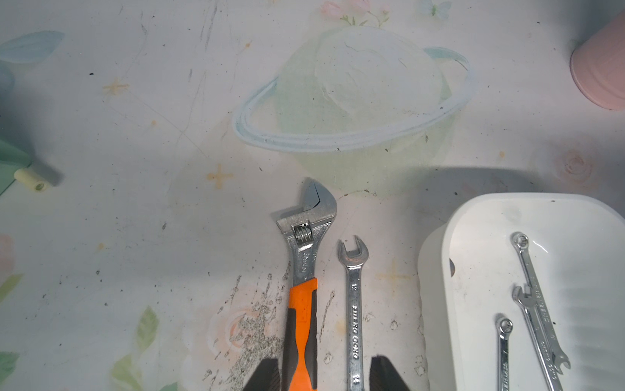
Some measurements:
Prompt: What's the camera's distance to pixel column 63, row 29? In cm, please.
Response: 28.4 cm

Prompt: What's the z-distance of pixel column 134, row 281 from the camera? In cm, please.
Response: 21.7 cm

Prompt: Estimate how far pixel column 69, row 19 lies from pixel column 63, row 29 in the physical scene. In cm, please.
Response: 1.3 cm

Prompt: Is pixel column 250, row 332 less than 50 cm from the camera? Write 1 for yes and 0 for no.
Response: 1

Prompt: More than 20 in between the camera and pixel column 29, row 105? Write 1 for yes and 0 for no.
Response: 0

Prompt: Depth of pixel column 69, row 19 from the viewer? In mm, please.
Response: 288 mm

